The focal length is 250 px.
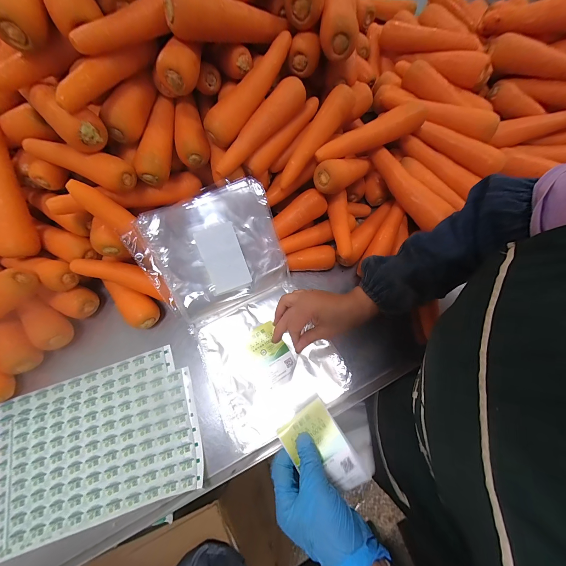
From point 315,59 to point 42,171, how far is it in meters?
0.437

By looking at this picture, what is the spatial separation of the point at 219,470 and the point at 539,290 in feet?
1.420

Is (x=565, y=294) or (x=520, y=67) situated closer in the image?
(x=565, y=294)

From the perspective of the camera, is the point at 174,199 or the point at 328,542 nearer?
the point at 328,542

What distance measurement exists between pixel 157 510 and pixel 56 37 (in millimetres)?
632

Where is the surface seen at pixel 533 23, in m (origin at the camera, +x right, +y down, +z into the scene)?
(0.532, -0.551, 0.531)

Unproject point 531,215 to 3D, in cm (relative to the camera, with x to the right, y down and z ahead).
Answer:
(25.6, -6.9, 25.8)

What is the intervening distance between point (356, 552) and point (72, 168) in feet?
1.811

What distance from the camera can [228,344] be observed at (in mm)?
406

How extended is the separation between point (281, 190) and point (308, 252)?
4.35 inches

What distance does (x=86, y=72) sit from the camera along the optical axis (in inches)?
11.27

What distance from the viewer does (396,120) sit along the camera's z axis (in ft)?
1.322

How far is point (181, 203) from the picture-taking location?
375 mm

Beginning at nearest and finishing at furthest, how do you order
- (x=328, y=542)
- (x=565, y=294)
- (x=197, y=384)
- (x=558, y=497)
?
1. (x=558, y=497)
2. (x=565, y=294)
3. (x=328, y=542)
4. (x=197, y=384)

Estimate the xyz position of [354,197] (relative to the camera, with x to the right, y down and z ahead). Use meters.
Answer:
(0.137, -0.164, 0.483)

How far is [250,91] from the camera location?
0.352 meters

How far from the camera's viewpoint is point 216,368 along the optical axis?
1.311ft

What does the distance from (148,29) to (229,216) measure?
244 millimetres

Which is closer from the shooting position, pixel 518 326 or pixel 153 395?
pixel 518 326

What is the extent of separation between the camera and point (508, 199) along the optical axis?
0.277 metres

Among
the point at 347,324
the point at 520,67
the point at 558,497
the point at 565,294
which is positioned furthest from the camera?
the point at 520,67

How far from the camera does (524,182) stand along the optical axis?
0.280 m

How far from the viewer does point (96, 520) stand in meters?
0.351
